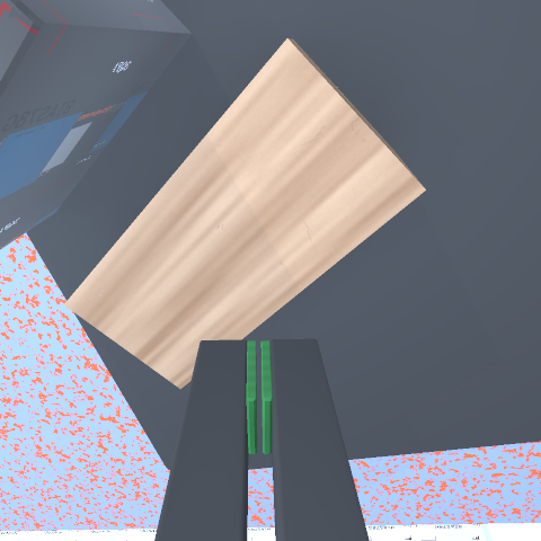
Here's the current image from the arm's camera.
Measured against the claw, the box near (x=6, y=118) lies left.
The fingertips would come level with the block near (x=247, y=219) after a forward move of 46 millimeters.
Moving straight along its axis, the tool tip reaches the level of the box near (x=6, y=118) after 16 millimeters.
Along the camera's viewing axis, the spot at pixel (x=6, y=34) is 61 millimeters out.
